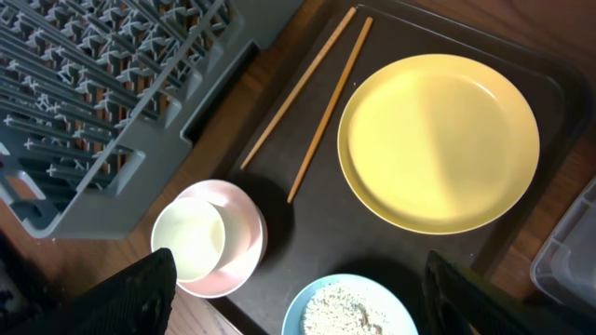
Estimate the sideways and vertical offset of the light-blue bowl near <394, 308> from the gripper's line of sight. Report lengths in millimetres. right: 88 mm, then down: 158 mm
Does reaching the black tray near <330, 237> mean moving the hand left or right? right
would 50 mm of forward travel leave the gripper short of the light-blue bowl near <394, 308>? yes
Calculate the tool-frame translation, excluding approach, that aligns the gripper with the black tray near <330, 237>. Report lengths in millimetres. right: 36 mm, then down: 134 mm
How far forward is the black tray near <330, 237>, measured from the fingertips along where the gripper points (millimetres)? 192 mm
